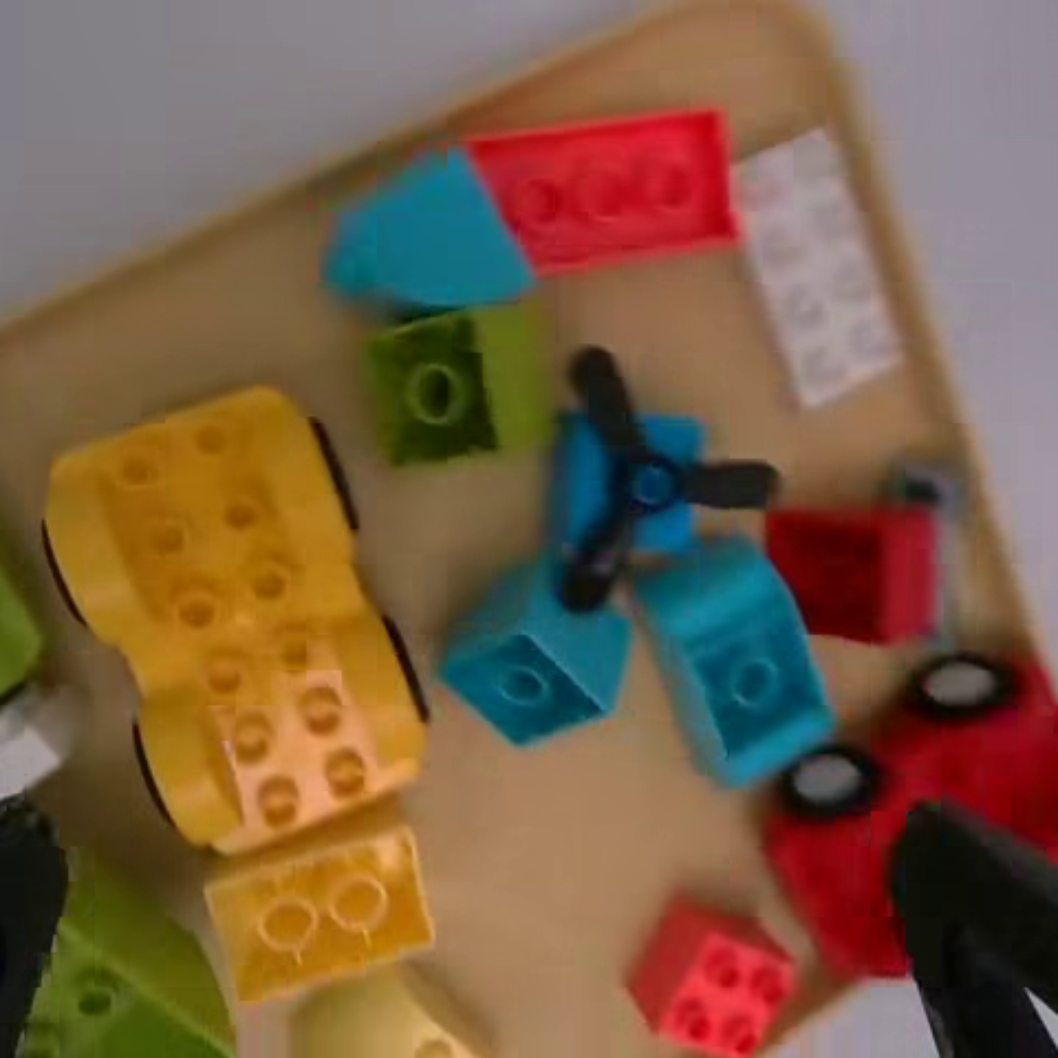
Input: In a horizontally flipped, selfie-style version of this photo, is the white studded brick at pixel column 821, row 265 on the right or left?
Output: Left
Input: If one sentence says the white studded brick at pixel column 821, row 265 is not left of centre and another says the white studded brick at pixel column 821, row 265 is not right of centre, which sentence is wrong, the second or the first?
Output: The second
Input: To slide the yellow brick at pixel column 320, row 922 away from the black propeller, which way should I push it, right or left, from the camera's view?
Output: Left
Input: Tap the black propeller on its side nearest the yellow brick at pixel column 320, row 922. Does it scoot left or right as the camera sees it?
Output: Right
